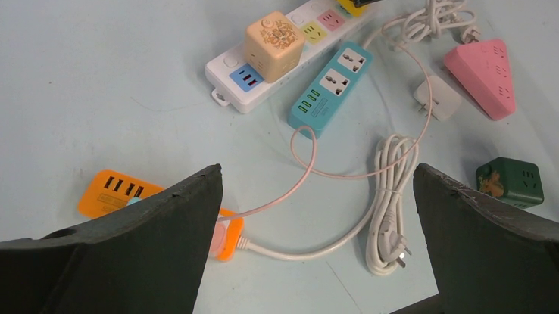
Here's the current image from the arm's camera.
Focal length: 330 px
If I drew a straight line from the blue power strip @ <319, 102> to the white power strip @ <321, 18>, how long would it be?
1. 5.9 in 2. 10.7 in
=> 1
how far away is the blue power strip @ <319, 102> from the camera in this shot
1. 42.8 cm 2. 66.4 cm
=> 1
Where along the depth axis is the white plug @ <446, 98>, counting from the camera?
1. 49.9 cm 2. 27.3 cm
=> 1
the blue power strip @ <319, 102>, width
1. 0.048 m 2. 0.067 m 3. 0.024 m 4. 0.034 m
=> 1
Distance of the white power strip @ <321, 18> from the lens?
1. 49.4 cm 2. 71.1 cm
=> 1
